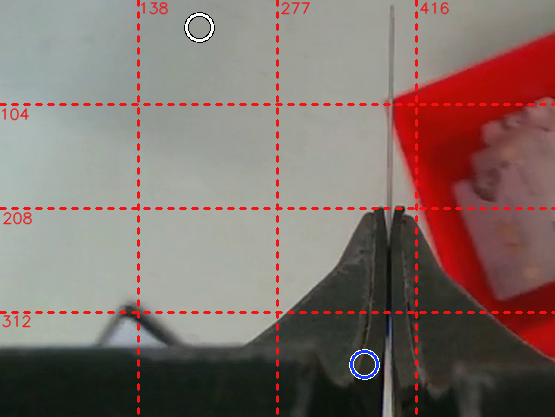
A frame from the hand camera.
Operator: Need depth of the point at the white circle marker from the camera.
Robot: Close to 560 millimetres.
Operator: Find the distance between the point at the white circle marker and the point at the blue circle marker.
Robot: Around 527 millimetres, point to point.
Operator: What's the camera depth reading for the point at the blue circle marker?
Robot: 68 millimetres.
